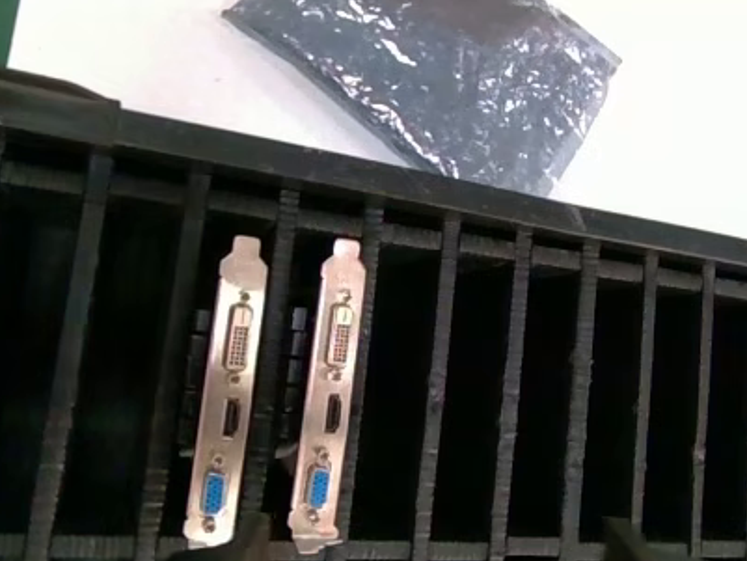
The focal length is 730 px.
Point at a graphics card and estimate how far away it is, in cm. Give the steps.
Position in the image: (323, 399)
Opposite edges: (313, 553), (343, 240)
Span in pixels = √((343 - 313)² + (553 - 240)²) = 314 px
Actual span ≈ 13.0 cm
Distance from the camera = focal length × actual span / span in pixels = 730 × 13.0 / 314 = 30.2 cm
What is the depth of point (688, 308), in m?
0.401
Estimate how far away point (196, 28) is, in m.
0.434
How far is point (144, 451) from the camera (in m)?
0.294
